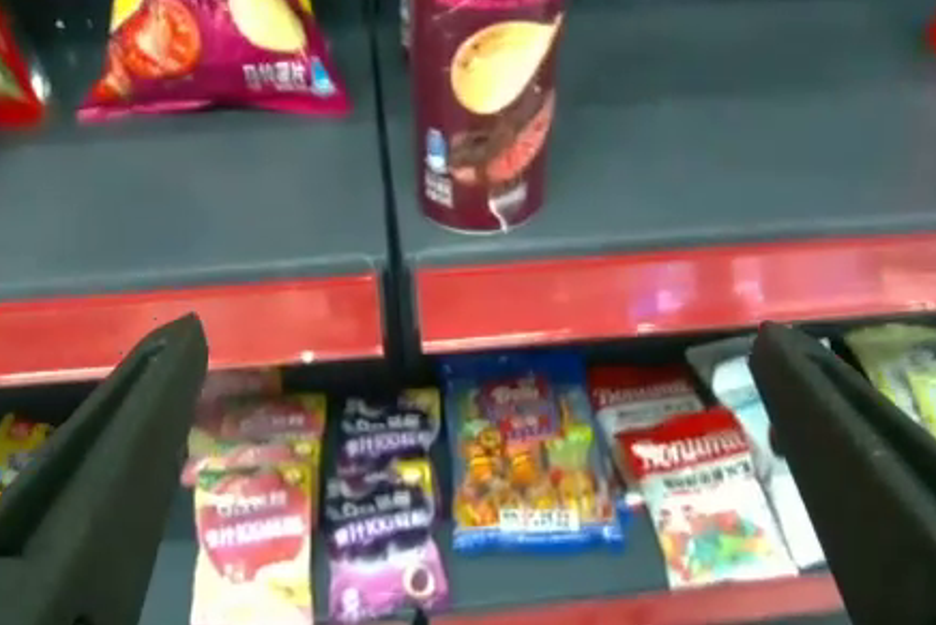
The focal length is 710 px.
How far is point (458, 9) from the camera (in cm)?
27.6
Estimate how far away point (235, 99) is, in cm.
43.8
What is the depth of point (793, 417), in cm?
11.5
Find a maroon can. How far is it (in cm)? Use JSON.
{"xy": [486, 18], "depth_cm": 27.7}
